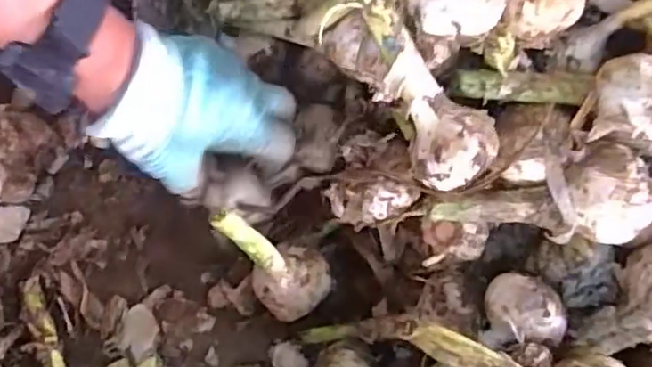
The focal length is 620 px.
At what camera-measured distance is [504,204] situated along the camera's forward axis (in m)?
0.341

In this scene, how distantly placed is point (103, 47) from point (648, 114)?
0.270 m

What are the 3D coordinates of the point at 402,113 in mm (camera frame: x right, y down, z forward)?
(41, -38, 346)

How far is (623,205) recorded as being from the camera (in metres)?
0.321

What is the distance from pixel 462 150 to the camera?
12.76 inches

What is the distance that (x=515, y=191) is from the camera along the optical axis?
1.134 ft

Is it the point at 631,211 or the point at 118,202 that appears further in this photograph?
the point at 118,202

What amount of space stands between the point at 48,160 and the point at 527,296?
322 millimetres

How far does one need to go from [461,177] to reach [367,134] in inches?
2.55

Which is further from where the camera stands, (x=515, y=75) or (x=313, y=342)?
(x=313, y=342)

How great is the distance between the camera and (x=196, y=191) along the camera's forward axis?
0.391 m

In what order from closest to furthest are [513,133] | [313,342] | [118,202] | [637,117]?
1. [637,117]
2. [513,133]
3. [313,342]
4. [118,202]

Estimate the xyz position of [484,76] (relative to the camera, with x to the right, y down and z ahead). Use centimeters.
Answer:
(8.5, -5.7, 34.7)

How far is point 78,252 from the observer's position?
408mm

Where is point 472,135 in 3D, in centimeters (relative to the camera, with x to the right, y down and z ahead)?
(7.5, -2.4, 32.7)

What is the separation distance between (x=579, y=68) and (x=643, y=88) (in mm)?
51

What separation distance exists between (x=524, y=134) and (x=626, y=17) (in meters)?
0.079

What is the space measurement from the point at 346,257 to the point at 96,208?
177mm

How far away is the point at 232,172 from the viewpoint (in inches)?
15.10

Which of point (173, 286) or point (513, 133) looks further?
point (173, 286)

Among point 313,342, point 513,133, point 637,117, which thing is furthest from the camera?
point 313,342

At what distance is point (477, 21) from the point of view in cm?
32.2

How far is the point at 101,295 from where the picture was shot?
0.403 m
